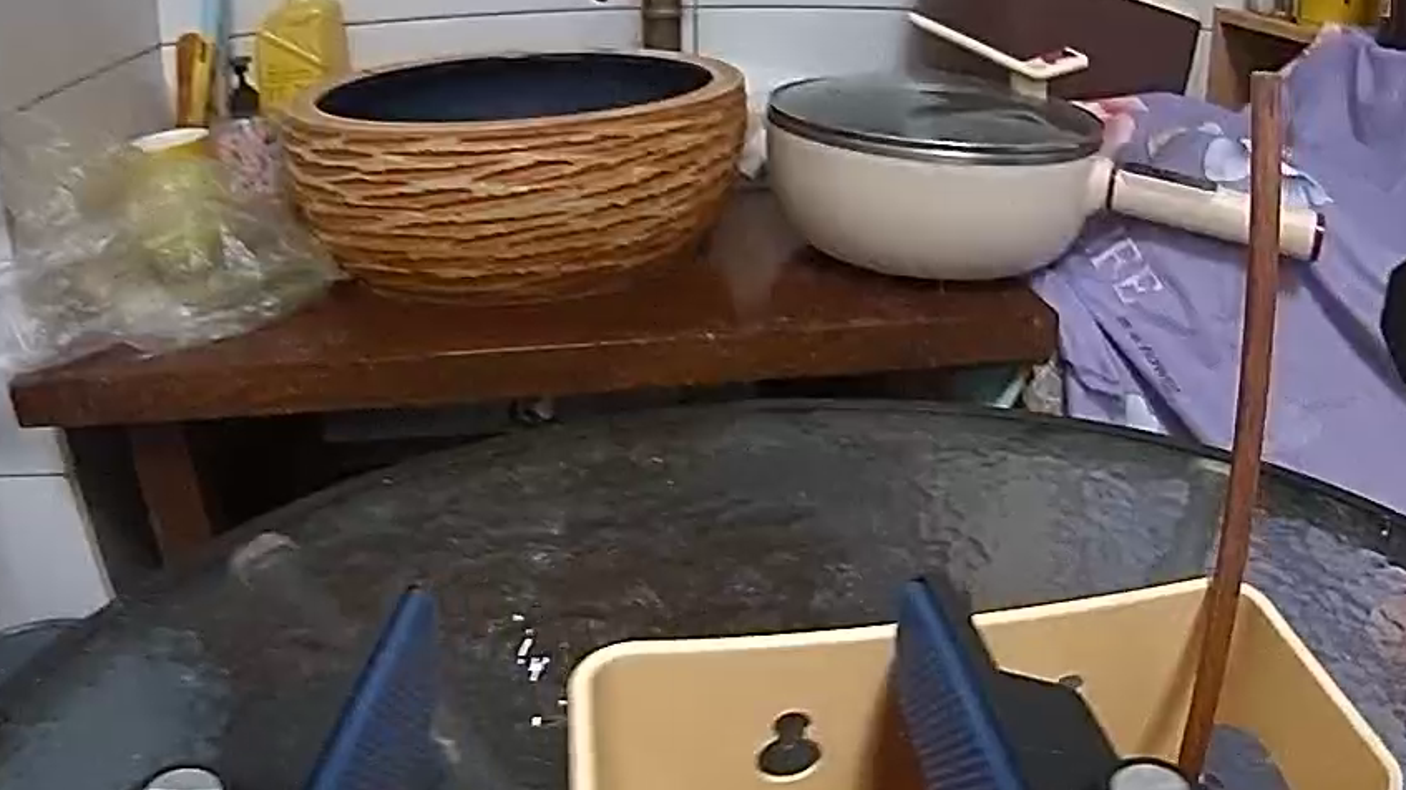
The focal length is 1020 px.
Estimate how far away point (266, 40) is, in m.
0.937
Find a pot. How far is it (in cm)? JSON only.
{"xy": [900, 176], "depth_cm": 71.8}
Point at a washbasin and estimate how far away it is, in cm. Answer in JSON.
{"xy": [493, 176], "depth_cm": 67.4}
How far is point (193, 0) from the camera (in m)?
0.977
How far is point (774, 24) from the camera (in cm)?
109.3
